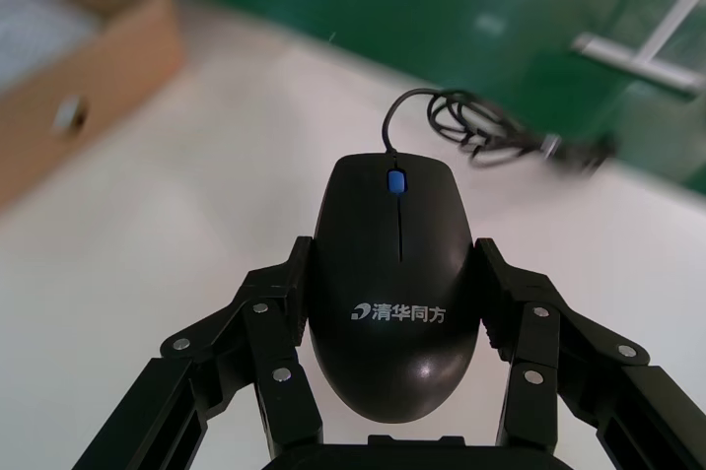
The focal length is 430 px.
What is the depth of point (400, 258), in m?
0.13
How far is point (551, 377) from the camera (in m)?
0.09
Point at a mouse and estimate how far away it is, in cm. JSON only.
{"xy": [393, 319], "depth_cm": 12.3}
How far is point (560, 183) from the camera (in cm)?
30.6
